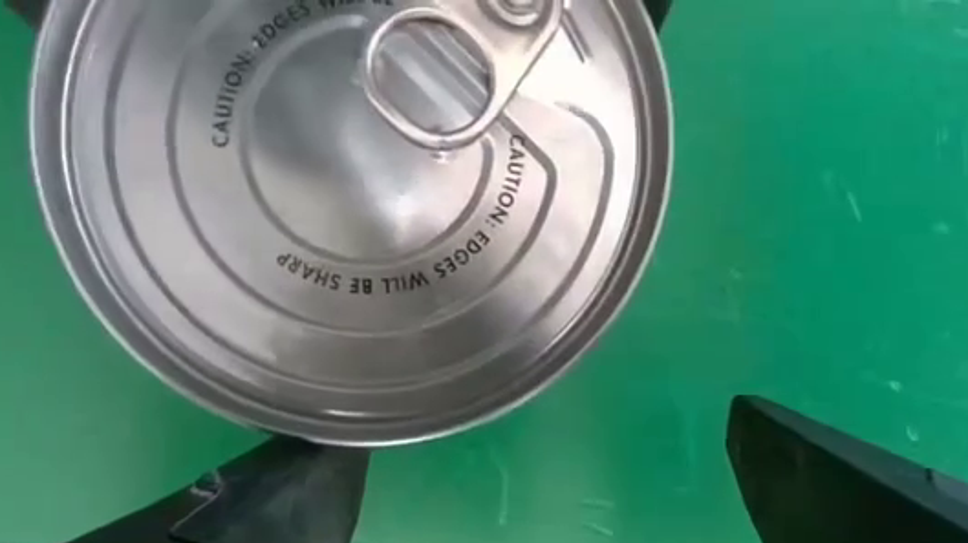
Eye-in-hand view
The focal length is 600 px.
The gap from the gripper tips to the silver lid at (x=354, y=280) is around 4.7cm.
